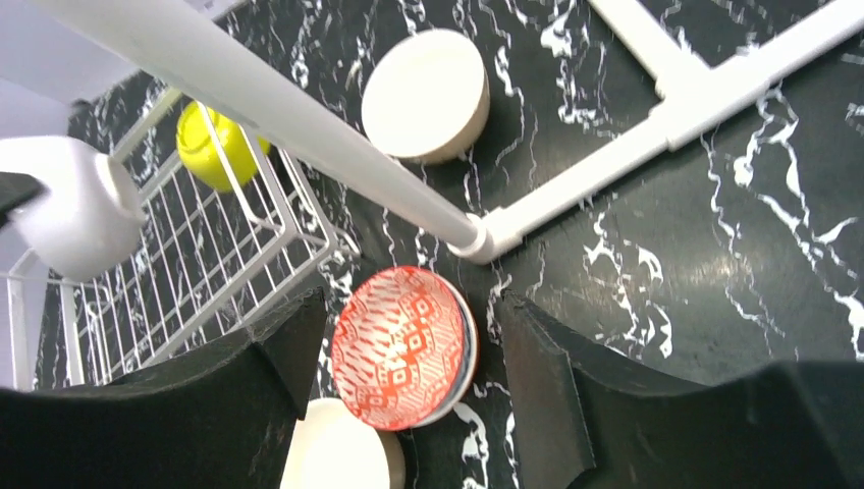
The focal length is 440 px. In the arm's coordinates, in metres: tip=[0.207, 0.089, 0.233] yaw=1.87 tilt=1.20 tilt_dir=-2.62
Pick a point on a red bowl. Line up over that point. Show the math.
Red bowl: pixel (400, 328)
Spot straight below the gripper: (558, 338)
Gap right in the picture ≈ -0.124 m
Gap up in the picture ≈ 0.011 m
Picture right, in the arm's axes = (cos(yaw), sin(yaw)) = (cos(1.87), sin(1.87)) = (-0.295, 0.956)
Picture up, in the arm's axes = (-sin(yaw), cos(yaw)) = (-0.956, -0.295)
Move = gap right · picture right + gap up · picture up = -0.124 · (-0.295, 0.956) + 0.011 · (-0.956, -0.295) = (0.026, -0.122) m
Target = tip + move = (0.207, 0.089) + (0.026, -0.122) = (0.233, -0.033) m
Distance to move = √(0.026² + (-0.122)²) = 0.125 m
Lined up already (within 0.02 m)? 0.125 ≥ 0.02, so no
